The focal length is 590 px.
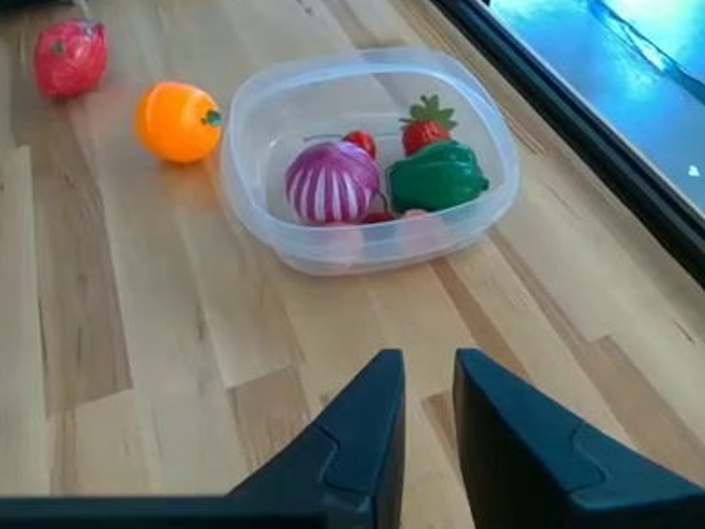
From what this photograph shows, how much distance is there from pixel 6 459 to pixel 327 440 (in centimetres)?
28.2

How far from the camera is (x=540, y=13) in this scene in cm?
232.6

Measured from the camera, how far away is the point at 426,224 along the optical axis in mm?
330

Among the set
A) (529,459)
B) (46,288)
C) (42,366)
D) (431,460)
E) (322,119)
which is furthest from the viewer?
(322,119)

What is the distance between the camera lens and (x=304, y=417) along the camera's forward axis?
297 mm

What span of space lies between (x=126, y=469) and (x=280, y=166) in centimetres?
21.9

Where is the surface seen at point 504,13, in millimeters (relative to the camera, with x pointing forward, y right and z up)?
(2318, 600, 986)

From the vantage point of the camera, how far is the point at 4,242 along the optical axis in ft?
1.25

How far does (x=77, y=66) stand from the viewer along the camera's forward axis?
45.6 cm

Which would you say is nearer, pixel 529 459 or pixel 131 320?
pixel 529 459

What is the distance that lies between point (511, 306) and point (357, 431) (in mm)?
275

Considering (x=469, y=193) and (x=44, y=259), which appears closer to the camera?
(x=469, y=193)

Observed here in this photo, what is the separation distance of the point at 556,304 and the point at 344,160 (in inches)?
5.85

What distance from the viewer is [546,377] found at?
11.98 inches

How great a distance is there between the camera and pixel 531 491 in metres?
0.07

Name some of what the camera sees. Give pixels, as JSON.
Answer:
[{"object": "clear tupperware", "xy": [369, 160]}]

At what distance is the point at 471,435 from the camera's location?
0.09m

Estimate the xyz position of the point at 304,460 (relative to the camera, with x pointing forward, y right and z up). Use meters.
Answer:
(0.066, -0.005, -0.022)
